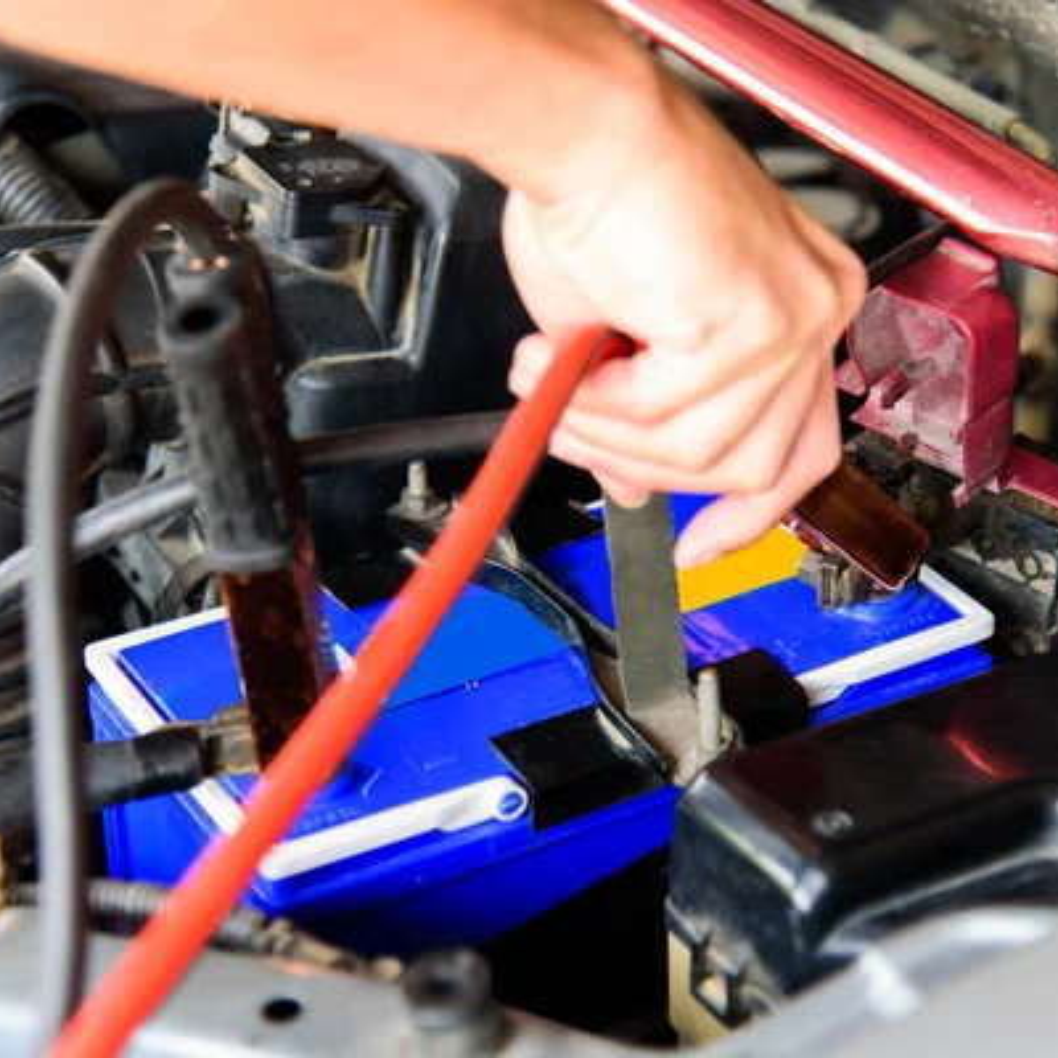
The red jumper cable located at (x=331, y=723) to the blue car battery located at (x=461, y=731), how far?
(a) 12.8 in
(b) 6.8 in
(b)
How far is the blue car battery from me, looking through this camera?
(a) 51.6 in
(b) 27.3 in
(b)
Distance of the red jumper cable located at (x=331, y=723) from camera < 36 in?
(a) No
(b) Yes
(b)
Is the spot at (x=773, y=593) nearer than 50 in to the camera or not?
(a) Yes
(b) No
(a)
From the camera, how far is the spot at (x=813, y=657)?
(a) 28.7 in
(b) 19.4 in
(a)
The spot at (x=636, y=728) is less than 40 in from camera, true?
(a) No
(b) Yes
(b)
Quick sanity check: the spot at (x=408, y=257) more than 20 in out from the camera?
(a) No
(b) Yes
(b)
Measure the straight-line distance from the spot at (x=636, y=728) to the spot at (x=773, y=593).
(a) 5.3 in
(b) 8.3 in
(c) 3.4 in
(c)
